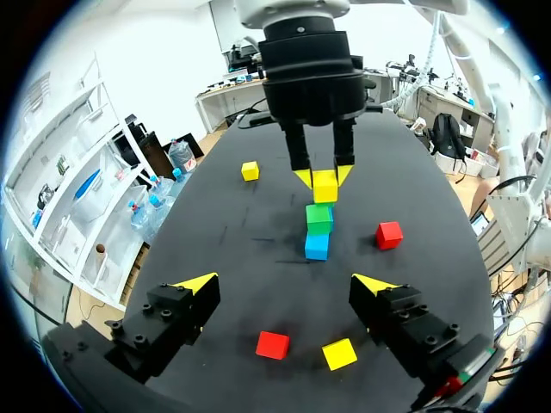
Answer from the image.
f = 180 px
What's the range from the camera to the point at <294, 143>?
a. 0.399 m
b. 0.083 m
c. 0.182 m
c
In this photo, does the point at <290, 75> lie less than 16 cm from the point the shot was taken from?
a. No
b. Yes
b
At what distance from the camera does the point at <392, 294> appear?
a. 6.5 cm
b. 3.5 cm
a
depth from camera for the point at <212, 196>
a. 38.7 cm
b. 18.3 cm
a
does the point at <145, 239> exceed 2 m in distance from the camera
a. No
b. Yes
a
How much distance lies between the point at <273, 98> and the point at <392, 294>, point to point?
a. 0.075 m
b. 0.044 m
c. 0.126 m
c
